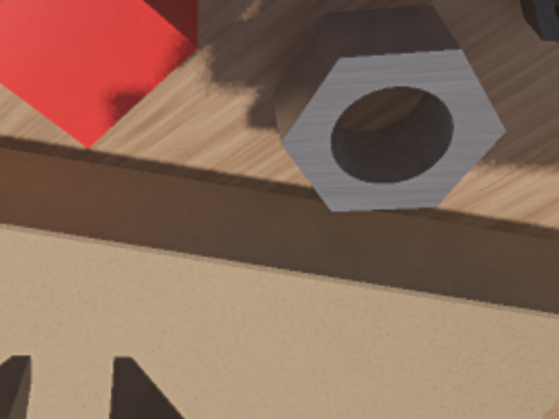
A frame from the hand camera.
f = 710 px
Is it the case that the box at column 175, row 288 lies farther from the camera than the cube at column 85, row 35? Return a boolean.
True
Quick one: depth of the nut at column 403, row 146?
167 millimetres.
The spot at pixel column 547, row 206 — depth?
195 millimetres.
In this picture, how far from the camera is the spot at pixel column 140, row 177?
173 millimetres.
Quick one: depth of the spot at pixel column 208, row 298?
166 millimetres.
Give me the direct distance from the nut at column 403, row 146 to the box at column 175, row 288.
60 millimetres.
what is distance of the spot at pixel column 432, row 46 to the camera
141 millimetres.
